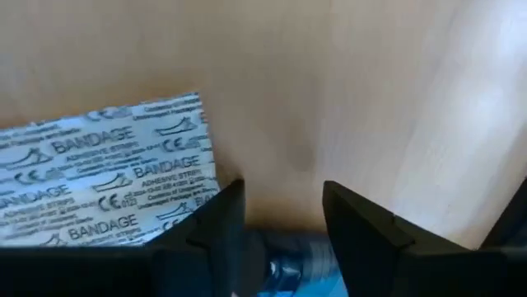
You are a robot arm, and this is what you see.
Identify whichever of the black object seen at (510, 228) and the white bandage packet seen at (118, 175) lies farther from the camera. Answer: the black object
